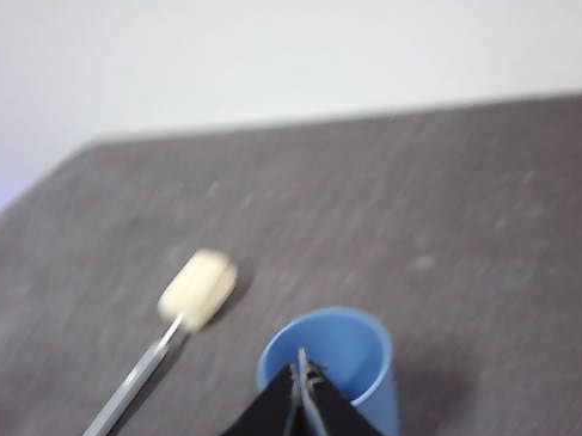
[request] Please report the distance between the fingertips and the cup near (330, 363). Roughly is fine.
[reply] About 253 millimetres.
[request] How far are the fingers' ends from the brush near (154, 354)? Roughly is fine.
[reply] About 423 millimetres.
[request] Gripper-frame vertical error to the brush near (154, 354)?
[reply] 192 millimetres down.
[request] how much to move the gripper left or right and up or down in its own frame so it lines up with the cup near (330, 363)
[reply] 21 millimetres right and 126 millimetres down.
